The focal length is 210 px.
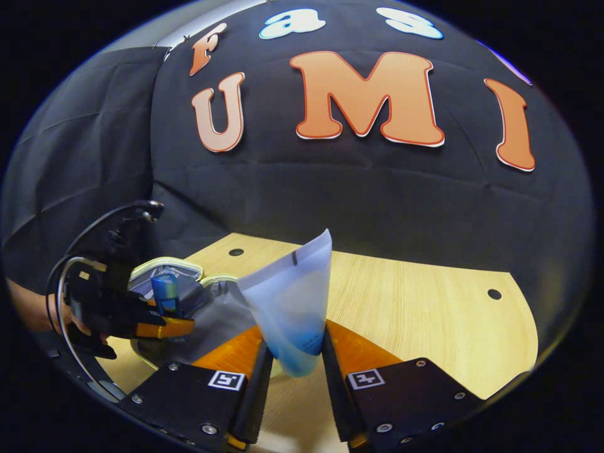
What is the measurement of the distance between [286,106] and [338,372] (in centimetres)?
55.7

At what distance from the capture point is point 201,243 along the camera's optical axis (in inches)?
28.41

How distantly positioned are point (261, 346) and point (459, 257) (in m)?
0.577

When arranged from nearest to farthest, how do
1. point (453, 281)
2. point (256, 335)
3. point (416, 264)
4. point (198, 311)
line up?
point (256, 335)
point (198, 311)
point (453, 281)
point (416, 264)

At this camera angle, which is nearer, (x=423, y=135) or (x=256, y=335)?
(x=256, y=335)

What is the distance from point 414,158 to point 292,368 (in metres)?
0.465

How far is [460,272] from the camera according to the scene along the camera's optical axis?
0.428m

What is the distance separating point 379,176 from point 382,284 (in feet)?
0.933

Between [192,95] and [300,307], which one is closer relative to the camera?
[300,307]

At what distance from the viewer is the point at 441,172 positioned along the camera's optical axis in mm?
361

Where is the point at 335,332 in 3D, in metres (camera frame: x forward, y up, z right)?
(0.114, -0.078, 0.022)

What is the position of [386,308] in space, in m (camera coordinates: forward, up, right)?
(0.352, -0.186, 0.174)

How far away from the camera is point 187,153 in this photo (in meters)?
0.612

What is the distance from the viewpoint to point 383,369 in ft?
0.207

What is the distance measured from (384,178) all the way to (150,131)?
38.52 inches

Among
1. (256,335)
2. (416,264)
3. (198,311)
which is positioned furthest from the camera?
(416,264)

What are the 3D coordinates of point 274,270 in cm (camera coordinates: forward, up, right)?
(7.7, -2.0, -1.1)

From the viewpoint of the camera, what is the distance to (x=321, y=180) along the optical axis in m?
0.492

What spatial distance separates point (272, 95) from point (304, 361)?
59.5 centimetres

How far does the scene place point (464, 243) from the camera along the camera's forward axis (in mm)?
413

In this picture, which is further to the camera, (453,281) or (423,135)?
(453,281)

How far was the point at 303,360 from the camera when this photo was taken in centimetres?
10.4

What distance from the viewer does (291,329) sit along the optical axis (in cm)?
8.9
